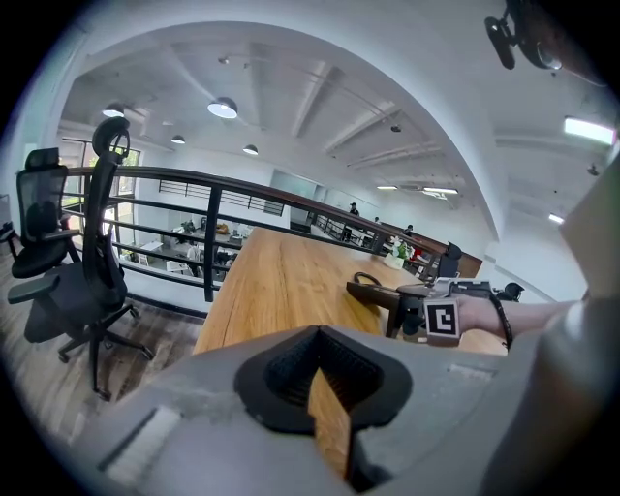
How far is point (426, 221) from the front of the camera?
428.4cm

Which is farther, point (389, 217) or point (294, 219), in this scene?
point (294, 219)

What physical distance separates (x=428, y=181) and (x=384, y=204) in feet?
6.674

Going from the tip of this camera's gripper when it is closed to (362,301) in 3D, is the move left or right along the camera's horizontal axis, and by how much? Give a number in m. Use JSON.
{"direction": "right", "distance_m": 0.133}

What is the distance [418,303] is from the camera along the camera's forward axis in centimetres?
26.0

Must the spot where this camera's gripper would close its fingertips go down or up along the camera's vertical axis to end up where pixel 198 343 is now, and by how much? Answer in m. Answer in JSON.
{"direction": "down", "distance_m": 0.070}

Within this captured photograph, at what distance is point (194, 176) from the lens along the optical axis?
2.218 feet

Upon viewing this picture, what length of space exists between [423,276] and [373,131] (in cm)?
392.0

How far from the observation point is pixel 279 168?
17.220 feet

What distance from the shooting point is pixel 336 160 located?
5.688 metres

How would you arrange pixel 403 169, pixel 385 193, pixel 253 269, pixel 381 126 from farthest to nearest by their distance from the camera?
pixel 385 193
pixel 403 169
pixel 381 126
pixel 253 269

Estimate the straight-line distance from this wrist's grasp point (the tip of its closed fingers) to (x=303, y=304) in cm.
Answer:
20.6

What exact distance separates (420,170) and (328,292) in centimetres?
554.9

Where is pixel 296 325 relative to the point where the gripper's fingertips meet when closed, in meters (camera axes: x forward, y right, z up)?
(0.134, -0.036, -0.078)

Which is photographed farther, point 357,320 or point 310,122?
point 310,122

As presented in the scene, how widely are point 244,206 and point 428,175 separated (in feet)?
22.310

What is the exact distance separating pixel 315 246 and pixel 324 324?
0.530 m

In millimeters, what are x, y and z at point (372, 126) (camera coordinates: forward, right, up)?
(2985, 1576, 3314)

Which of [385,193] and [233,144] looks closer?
[233,144]

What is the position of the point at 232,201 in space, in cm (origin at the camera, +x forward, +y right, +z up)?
(527.5, -322.7, 202.0)

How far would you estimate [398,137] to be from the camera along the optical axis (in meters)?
2.908

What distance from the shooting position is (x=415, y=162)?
3515 mm

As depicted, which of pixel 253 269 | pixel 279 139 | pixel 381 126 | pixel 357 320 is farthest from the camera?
pixel 279 139

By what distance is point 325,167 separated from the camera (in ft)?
18.696

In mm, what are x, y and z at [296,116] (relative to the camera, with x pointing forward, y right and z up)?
(3539, -478, 4179)

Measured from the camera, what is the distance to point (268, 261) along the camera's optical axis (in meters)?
0.445

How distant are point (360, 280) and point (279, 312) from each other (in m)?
0.359
